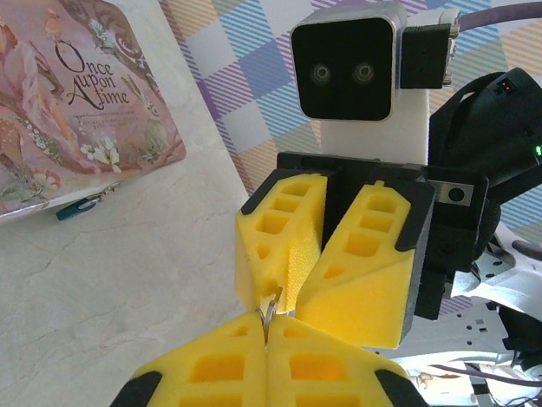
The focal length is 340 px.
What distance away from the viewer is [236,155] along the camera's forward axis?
0.771m

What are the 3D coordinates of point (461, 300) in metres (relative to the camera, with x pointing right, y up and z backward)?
(0.244, -0.124, -0.436)

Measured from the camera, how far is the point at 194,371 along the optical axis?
0.067 m

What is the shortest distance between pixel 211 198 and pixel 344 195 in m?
0.436

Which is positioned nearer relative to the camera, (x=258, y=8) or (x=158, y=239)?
(x=158, y=239)

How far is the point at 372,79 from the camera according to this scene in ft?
0.458

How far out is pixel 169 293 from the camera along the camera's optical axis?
413 millimetres

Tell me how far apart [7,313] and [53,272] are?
48mm

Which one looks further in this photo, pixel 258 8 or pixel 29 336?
pixel 258 8

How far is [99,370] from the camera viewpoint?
0.301 meters

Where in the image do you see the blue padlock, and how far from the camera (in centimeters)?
[81,206], 29.1 centimeters

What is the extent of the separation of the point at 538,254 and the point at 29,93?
0.437m

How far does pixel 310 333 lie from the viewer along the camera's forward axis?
7.8 cm

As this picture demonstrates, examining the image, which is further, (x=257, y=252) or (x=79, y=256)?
(x=79, y=256)

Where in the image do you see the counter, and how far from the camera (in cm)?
(114,292), 34.3 cm

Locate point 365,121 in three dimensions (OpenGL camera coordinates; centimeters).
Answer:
(4.2, 3.6, -15.3)

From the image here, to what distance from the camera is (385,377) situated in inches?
2.42

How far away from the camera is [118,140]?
0.298 metres

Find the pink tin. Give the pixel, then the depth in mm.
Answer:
(70, 109), 261 mm

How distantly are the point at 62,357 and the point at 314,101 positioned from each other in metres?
0.287
